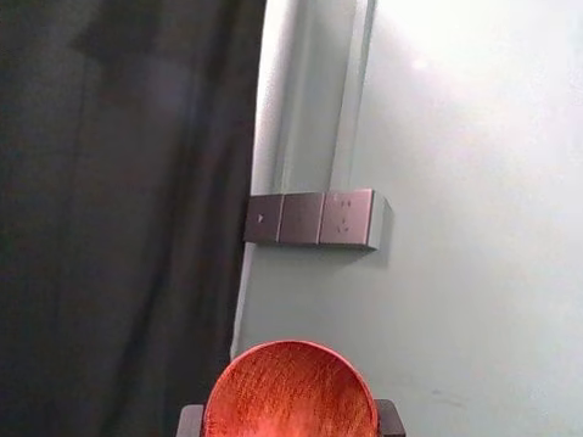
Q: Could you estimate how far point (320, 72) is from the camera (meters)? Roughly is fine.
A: Point (320, 72) sits 0.90 m from the camera.
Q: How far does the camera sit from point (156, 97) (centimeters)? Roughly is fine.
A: Point (156, 97) appears at a camera distance of 83 cm.
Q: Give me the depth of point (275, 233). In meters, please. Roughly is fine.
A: From where the picture was taken, point (275, 233) is about 0.83 m away.
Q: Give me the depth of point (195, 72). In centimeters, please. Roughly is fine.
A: Point (195, 72) lies at roughly 88 cm from the camera.
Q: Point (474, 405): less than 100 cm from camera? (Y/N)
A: Y.
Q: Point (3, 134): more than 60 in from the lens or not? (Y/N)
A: N.
